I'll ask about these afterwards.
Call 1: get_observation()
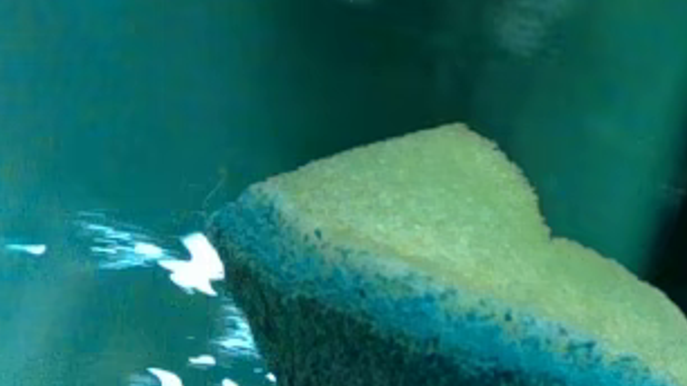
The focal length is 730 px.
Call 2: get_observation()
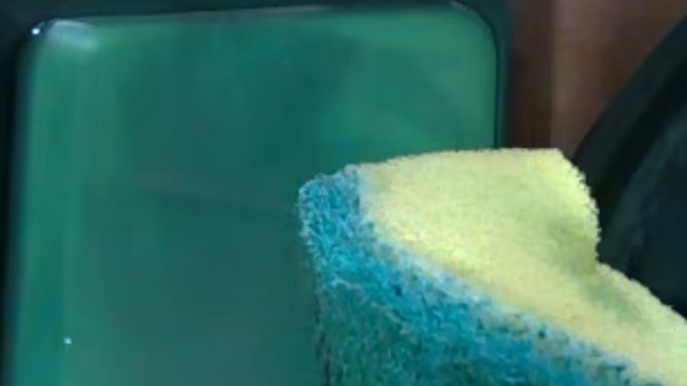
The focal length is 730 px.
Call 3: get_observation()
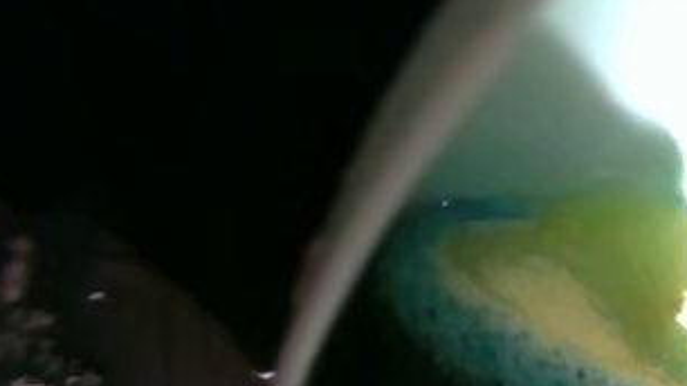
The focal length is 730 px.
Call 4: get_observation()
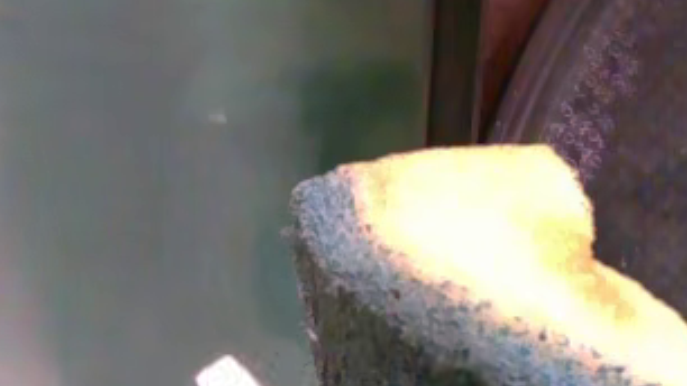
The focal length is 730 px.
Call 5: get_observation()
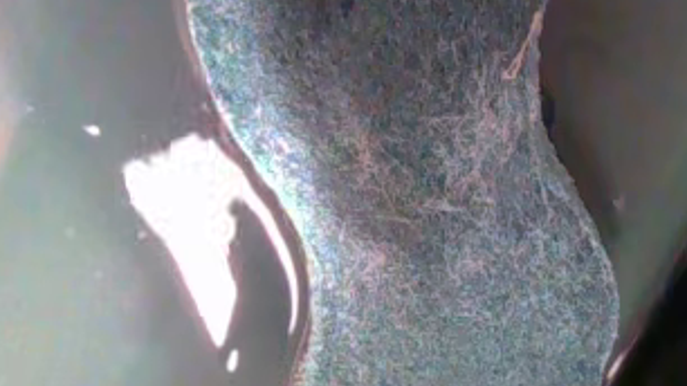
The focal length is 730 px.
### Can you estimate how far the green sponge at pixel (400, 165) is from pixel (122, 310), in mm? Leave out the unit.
82

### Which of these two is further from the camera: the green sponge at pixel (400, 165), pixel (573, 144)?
pixel (573, 144)

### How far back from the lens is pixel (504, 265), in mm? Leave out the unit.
138

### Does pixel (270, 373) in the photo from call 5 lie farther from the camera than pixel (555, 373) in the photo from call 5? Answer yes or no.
Yes.

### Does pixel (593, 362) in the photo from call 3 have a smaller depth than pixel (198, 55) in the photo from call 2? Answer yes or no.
Yes.

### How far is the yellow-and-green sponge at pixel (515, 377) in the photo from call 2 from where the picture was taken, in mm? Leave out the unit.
54

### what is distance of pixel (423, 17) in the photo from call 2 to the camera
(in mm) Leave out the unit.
230

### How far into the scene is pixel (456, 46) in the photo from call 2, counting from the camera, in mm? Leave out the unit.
225

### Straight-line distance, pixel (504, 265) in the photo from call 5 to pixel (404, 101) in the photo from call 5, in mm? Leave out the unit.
38

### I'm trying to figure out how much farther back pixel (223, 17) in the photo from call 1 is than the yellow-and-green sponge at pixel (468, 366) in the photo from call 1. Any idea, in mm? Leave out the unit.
90

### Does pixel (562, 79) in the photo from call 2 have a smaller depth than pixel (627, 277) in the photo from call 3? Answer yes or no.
No.

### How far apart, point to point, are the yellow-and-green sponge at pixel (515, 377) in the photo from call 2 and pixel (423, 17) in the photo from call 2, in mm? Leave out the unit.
189

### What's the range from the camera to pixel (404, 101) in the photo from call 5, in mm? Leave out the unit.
125

